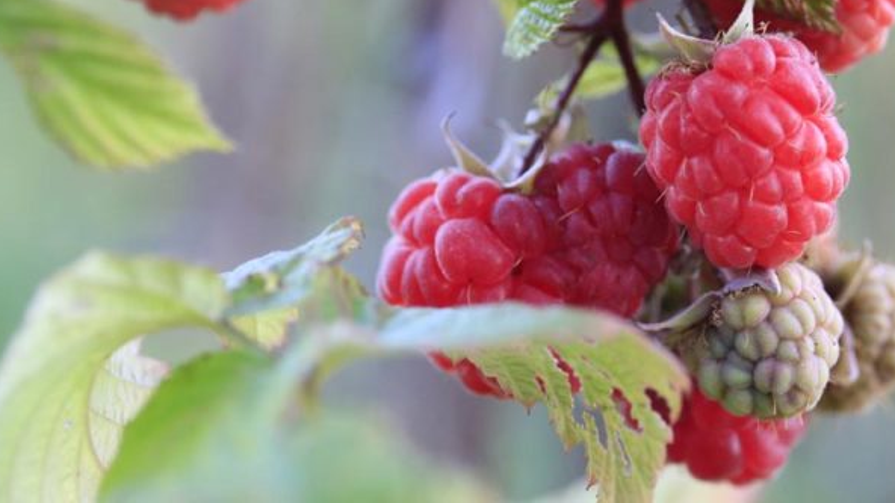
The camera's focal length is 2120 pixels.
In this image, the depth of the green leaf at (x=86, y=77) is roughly 19.3cm.
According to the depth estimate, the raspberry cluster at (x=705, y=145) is 21.3cm from the camera.
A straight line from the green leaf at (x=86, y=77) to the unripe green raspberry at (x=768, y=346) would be 7.3cm long.
